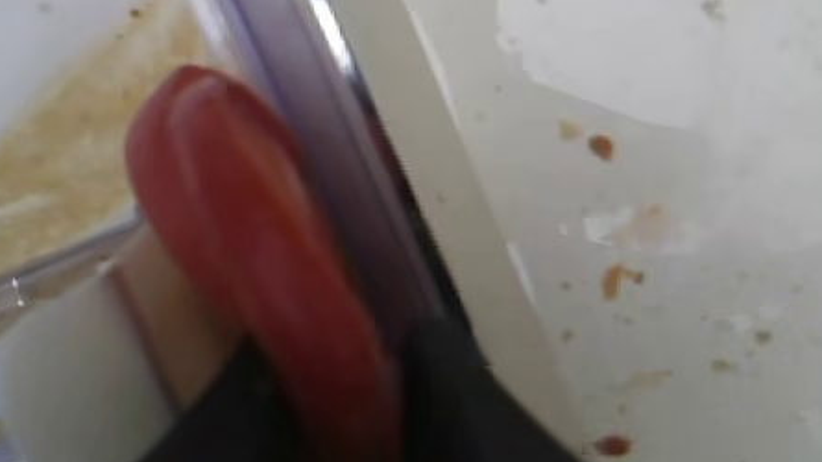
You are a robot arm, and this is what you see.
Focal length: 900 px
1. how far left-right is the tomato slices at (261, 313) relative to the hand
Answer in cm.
Left 1.1 centimetres
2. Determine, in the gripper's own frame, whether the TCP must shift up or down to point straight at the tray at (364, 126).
Up
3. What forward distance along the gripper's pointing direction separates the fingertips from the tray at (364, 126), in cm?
4.1 centimetres
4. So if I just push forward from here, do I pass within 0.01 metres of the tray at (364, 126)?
No
